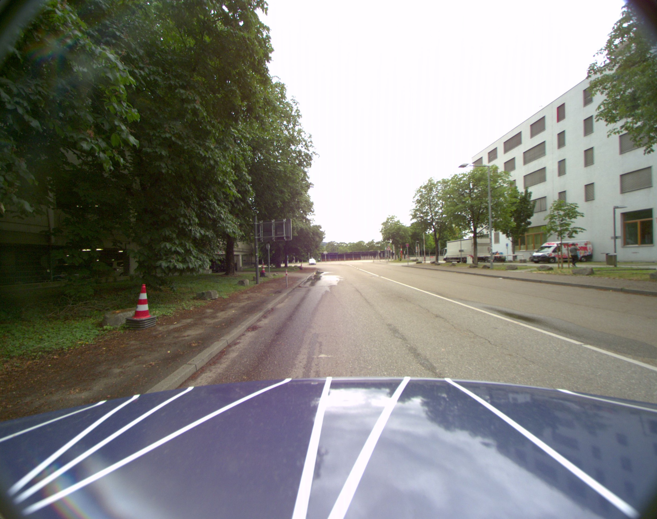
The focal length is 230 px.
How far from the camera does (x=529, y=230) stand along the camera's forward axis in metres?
30.1

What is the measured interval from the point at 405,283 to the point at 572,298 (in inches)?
286

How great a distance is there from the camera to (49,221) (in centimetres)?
952

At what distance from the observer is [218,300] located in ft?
29.7

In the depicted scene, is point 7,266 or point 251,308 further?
point 7,266

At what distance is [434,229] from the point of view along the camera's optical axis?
29.1 m

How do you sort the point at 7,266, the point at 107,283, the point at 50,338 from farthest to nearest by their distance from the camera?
the point at 7,266 → the point at 107,283 → the point at 50,338

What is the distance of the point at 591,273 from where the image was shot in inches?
458

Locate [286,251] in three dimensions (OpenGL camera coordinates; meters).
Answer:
(-8.12, 1.89, -42.77)

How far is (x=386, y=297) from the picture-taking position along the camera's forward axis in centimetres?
971

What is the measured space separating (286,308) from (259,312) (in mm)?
1228

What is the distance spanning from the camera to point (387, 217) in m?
53.8

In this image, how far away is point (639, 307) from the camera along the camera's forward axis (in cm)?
640

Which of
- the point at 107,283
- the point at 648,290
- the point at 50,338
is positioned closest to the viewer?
the point at 50,338

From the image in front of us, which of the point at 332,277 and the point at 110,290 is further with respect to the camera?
the point at 332,277

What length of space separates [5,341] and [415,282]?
49.8 feet

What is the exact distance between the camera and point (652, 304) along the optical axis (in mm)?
6630

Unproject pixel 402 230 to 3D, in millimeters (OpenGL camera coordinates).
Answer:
(14852, 6334, -46864)

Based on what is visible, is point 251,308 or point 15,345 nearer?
point 15,345

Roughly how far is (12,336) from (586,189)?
42768 millimetres

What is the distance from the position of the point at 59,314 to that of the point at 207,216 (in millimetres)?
4548

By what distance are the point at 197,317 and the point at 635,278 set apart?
17592 mm

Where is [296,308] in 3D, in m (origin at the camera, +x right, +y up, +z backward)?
(-1.19, -1.63, -8.17)
